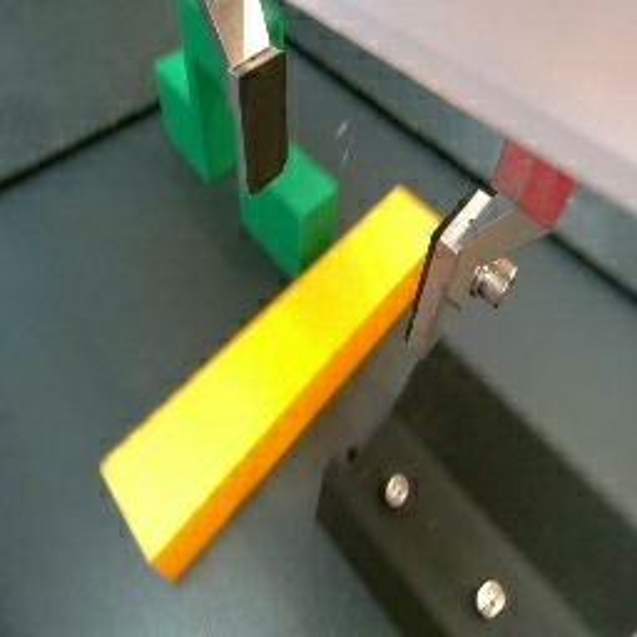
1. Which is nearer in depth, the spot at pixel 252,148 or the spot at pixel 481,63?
spot at pixel 481,63
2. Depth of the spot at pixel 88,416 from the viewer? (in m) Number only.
0.203
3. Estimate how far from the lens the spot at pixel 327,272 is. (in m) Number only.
0.210
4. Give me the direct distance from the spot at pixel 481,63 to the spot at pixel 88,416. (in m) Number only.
0.214
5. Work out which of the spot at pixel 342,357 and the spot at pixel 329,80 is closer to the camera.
spot at pixel 342,357
